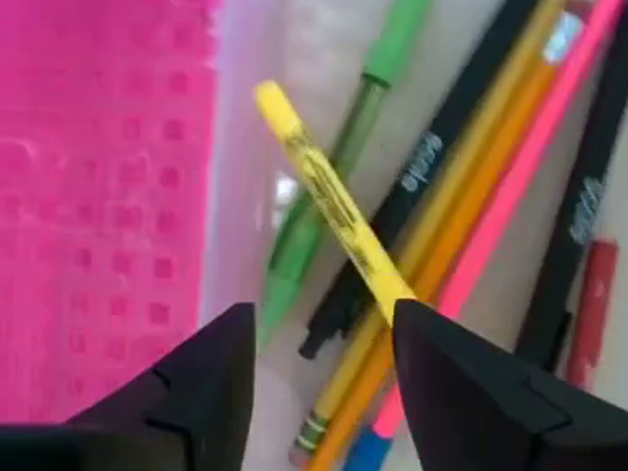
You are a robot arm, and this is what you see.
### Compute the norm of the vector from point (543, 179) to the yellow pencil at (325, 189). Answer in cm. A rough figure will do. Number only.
7

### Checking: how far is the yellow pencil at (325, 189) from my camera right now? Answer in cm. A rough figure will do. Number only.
17

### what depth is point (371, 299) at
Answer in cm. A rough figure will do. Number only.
18

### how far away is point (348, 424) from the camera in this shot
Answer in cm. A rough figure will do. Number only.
18

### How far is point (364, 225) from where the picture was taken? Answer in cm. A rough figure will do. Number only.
17

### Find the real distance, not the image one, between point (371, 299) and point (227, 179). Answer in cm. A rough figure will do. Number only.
6

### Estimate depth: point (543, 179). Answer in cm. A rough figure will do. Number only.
17

